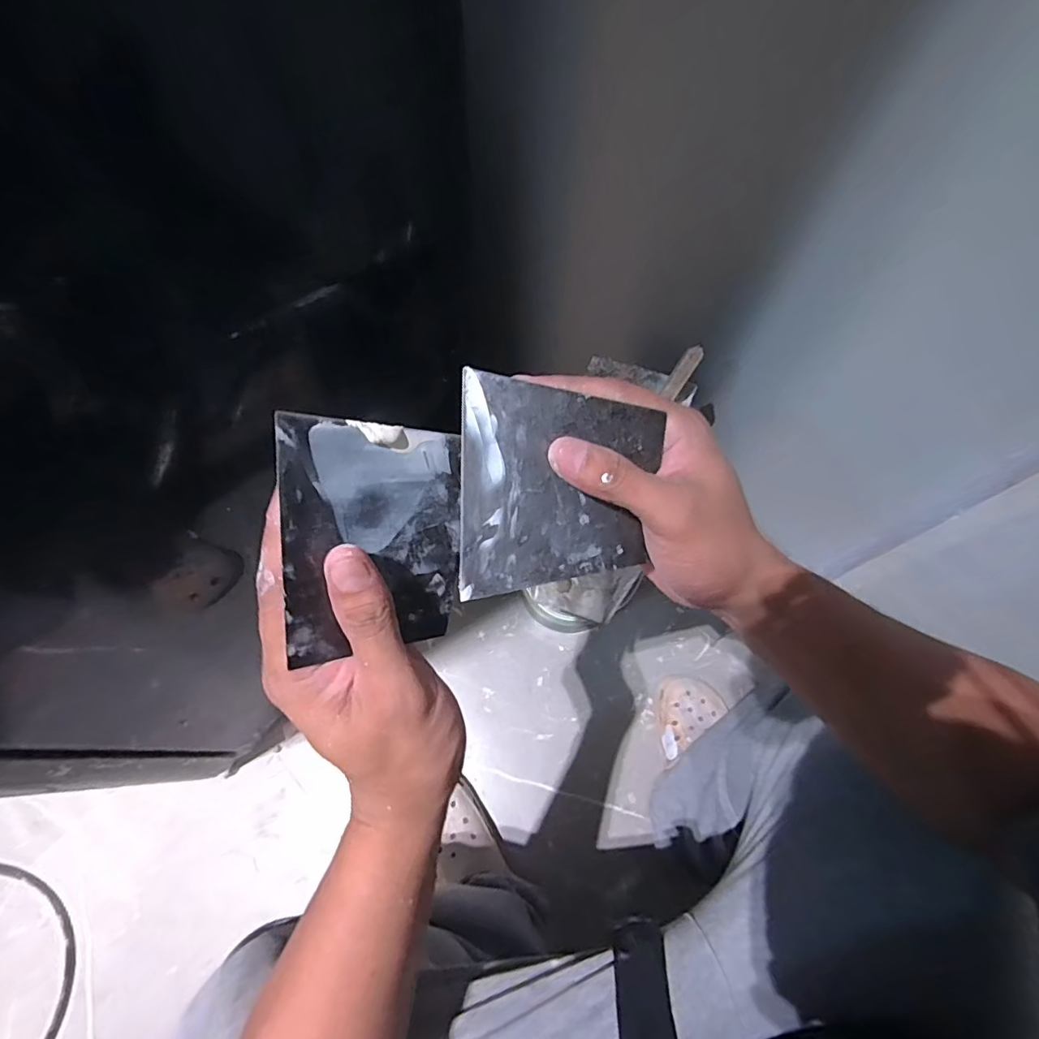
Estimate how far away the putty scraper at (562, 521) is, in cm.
25.7
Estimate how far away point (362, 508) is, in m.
0.221
